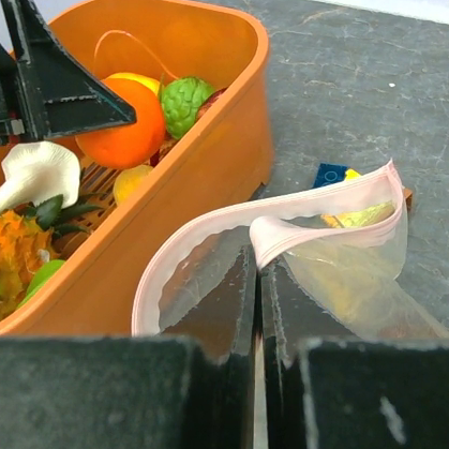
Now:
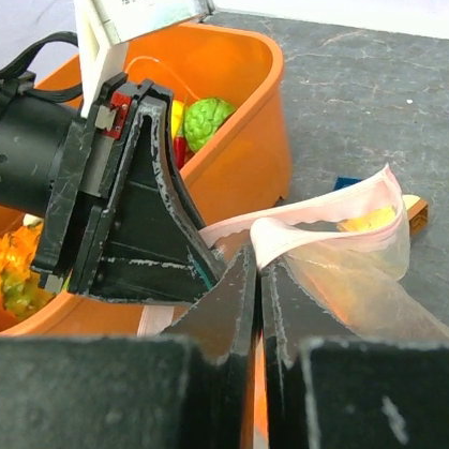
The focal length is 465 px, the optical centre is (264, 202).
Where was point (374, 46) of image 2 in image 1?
[356, 25]
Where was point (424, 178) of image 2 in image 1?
[407, 165]
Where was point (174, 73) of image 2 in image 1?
[148, 49]
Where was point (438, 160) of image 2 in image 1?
[421, 147]
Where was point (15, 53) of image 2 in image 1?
out of view
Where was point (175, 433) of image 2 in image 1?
on the gripper
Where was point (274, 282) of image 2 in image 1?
on the gripper
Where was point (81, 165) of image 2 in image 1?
moved
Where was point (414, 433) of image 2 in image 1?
on the gripper
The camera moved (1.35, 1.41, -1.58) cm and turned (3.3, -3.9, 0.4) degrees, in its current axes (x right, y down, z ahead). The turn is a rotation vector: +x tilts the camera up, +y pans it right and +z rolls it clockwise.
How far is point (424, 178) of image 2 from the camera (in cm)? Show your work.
In image 1: (407, 165)
Lens distortion: small
Without the rotation = (407, 165) rotated by (-3.3, 3.9, -0.4) degrees = (442, 190)
Disparity in x = 442 - 424 = 18 px
Pixels from centre = 442 - 264 = 178 px
Depth = (focal length * move right - pixels from centre * move ahead) / disparity = (465 * 1.35 - 178 * (-1.58)) / 18 = (627.75 - (-281.24)) / 18 = 908.99 / 18 = 50.5 cm
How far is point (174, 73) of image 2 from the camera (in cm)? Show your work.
In image 1: (148, 49)
Lens distortion: small
Without the rotation = (148, 49) rotated by (-3.3, 3.9, -0.4) degrees = (182, 81)
Disparity in x = 182 - 174 = 8 px, too small to triangulate
Depth by eye: about 59.3 cm
